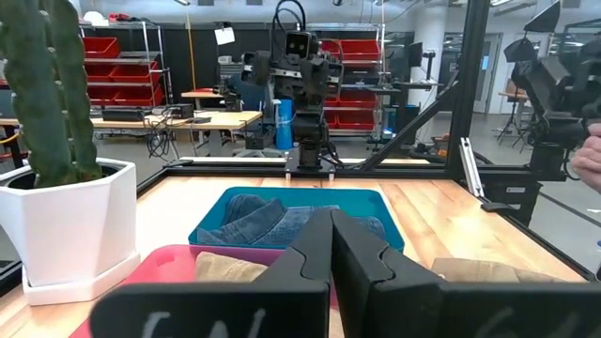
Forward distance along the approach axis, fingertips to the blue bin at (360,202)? ~36 centimetres
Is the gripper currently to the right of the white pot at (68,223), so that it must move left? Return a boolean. true
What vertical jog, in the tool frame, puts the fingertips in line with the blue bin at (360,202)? 17 centimetres down
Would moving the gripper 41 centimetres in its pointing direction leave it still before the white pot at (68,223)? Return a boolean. false
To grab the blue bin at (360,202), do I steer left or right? right
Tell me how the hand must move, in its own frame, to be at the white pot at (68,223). 27 centimetres left; 11 centimetres down; 19 centimetres forward
